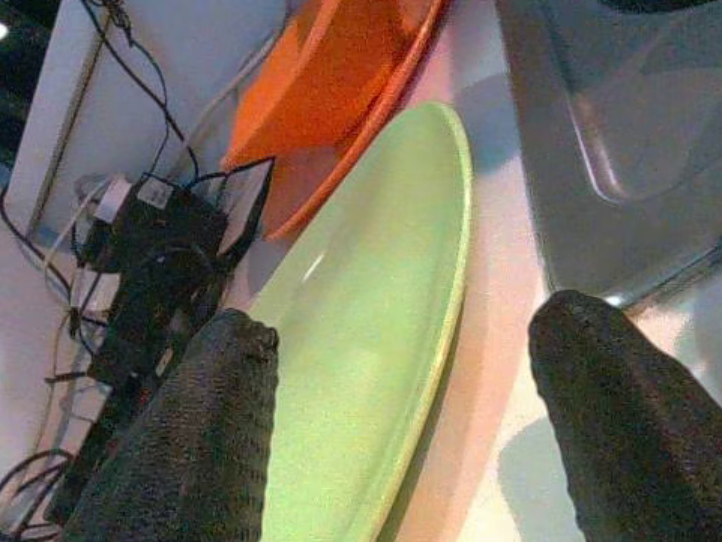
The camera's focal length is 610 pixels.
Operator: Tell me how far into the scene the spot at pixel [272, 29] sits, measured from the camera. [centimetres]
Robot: Looks like 55.7 cm.
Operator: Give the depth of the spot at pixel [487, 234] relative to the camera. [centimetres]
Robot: It's 19.7 cm away.
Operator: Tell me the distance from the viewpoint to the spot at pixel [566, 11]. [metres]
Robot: Roughly 0.220 m.
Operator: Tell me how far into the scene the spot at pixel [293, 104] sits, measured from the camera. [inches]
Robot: That's 12.9 in.
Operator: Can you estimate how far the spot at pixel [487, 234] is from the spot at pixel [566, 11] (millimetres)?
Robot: About 92 mm.
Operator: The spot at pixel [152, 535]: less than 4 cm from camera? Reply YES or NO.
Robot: NO
